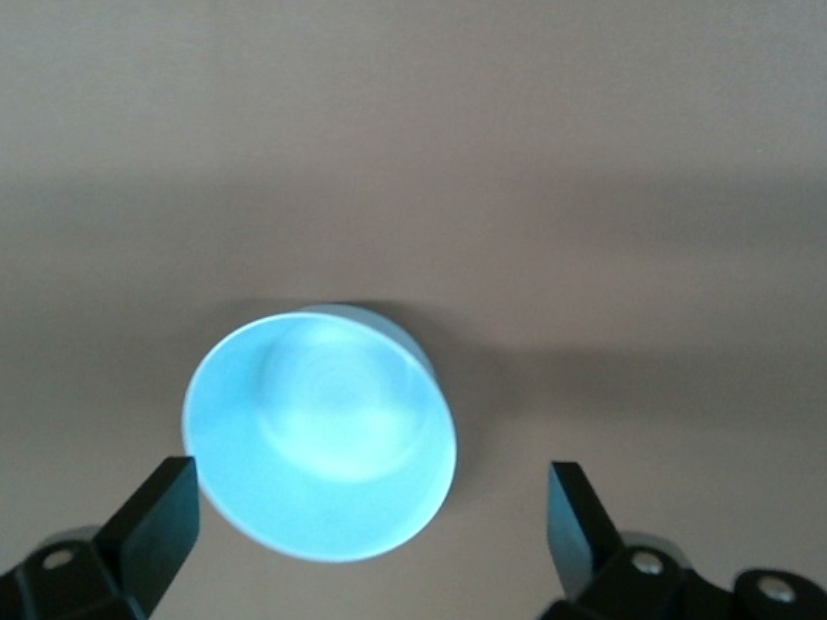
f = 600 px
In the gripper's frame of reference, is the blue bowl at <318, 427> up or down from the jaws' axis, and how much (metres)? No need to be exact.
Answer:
down 0.04 metres
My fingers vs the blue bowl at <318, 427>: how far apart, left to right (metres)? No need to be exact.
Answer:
left 0.04 metres
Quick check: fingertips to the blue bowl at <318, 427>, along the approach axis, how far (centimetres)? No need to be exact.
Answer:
roughly 13 centimetres
